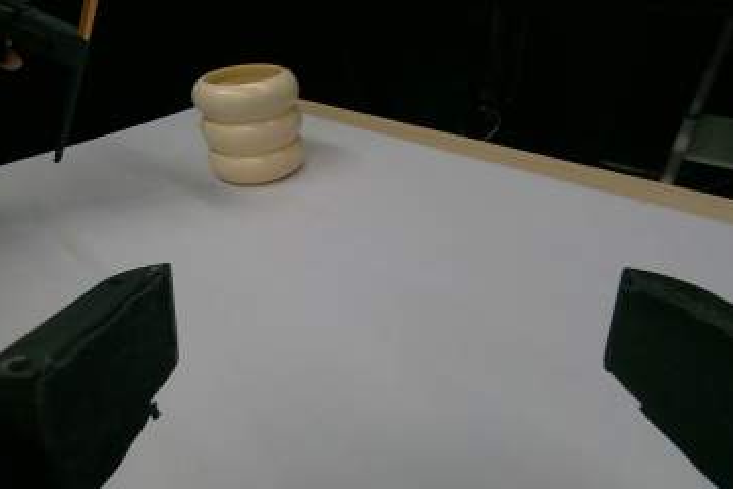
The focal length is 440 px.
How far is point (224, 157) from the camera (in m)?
0.439
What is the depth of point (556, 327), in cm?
27.1
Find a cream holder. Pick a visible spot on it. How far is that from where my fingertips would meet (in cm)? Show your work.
Where the fingertips would meet: pixel (380, 270), depth: about 11.2 cm
Cream holder: pixel (245, 94), depth: about 39.9 cm
Ahead = object depth - fingertip depth = 39.9 - 11.2 = 28.7 cm
Right of the fingertips: about -9.9 cm
Down from the fingertips: about -14.1 cm
Total distance = sqrt(ahead^2 + right^2 + down^2) = sqrt(28.7^2 + (-9.9)^2 + (-14.1)^2) = 33.5 cm
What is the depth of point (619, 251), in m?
0.329
